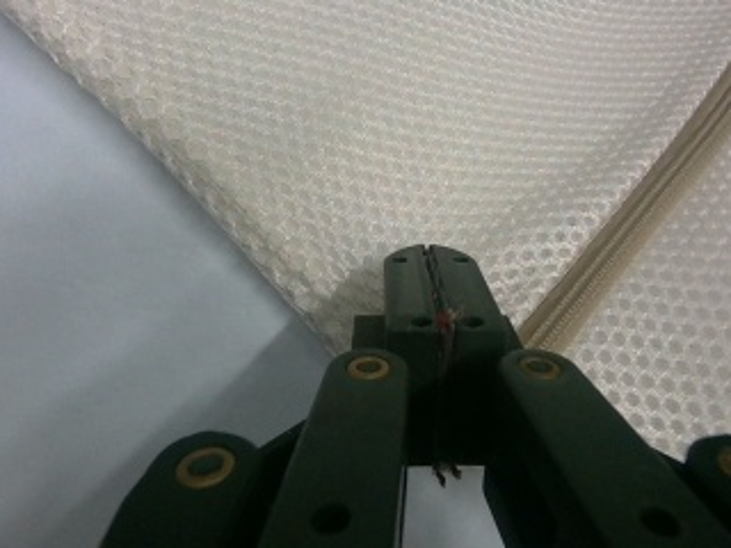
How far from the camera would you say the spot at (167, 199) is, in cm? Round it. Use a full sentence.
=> The distance between the lens and the spot at (167, 199) is 11 centimeters.
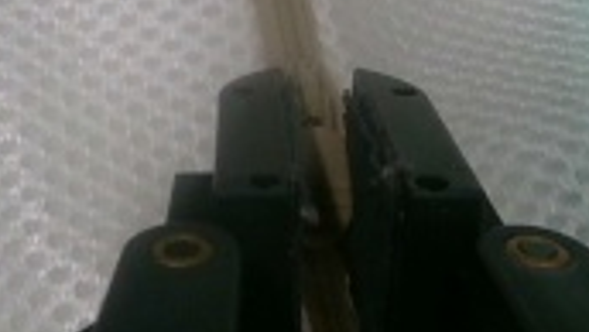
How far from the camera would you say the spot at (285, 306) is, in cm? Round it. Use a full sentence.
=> The distance between the lens and the spot at (285, 306) is 8 centimeters.
